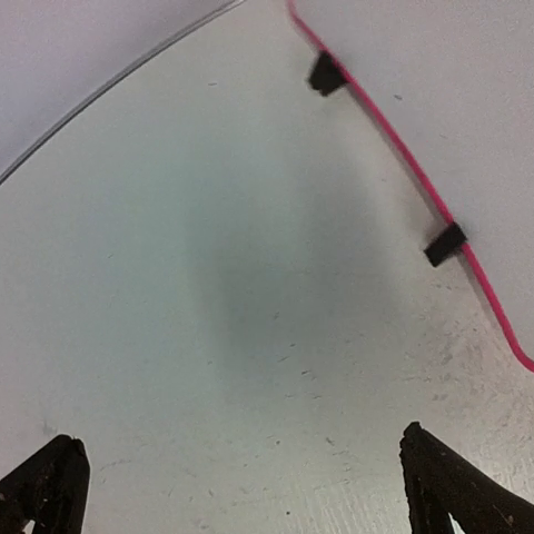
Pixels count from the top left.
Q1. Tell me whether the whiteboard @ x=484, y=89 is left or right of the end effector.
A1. Right.

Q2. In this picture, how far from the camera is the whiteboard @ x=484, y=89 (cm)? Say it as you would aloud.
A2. Twenty-two centimetres.

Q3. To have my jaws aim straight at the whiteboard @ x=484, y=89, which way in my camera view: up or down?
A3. Up.

